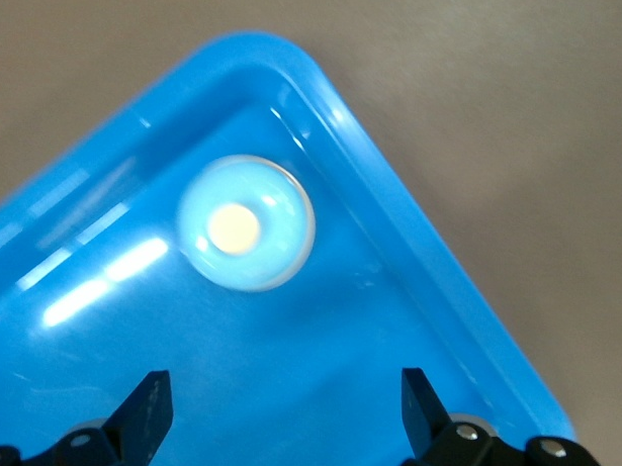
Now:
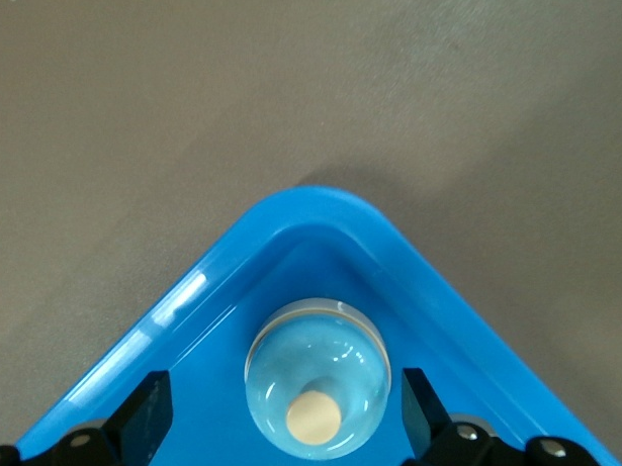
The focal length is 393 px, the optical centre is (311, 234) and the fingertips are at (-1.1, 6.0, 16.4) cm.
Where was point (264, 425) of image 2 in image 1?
[189, 241]
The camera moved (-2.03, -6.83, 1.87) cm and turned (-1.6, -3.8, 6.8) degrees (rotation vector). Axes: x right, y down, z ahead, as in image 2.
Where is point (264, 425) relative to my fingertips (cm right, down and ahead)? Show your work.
In image 1: (189, 241)
Lens distortion: small
Corrected for the turn = (189, 241) rotated by (1.6, 3.8, -6.8) degrees = (218, 243)
Disparity in y = 243 - 425 = -182 px
Pixels from centre = 243 - 234 = 9 px
Depth = (focal length · move down - pixels from centre · move ahead) / disparity = (393 · (-6.83) - 9 · 1.87) / (-182) = (-2684.19 - 16.83) / (-182) = -2701.02 / (-182) = 14.8 cm
Right of the camera = (x - centre x) · depth / focal length = (264 - 311) · 14.8 / 393 = -1.8 cm
Down from the camera = (y - centre y) · depth / focal length = (425 - 234) · 14.8 / 393 = 7.2 cm
From the fingertips = (right, down, depth) - fingertips = (-1.8, 7.2, 14.8) - (-1.1, 6.0, 16.4) = (-0.7, 1.2, -1.6) cm
Would closing now pinch that exact spot? maybe
